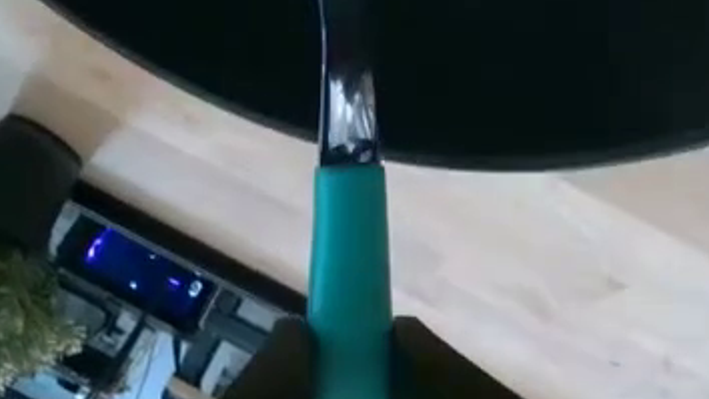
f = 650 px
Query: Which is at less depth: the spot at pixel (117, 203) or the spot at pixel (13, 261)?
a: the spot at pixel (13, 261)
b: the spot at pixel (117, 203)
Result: a
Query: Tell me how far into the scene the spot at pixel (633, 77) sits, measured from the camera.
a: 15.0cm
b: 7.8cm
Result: b
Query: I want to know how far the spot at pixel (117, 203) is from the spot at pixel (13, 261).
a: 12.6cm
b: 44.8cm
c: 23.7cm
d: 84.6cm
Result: a
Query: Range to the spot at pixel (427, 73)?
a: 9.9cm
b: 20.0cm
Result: a
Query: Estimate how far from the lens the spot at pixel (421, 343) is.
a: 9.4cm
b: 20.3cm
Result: a
